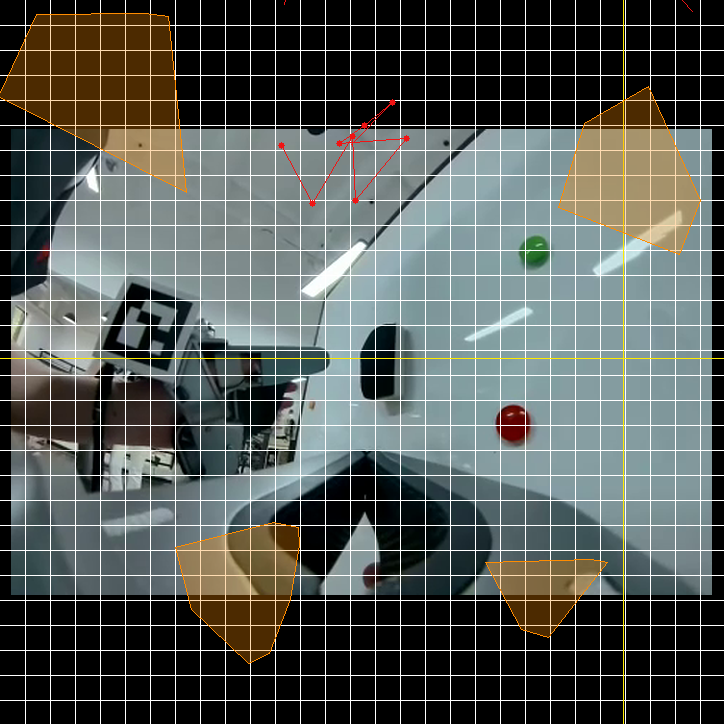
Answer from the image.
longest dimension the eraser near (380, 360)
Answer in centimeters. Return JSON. {"estimate_cm": 11.1}
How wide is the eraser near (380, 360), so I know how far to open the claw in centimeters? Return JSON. {"estimate_cm": 6.9}
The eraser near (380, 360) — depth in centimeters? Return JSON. {"estimate_cm": 30.5}
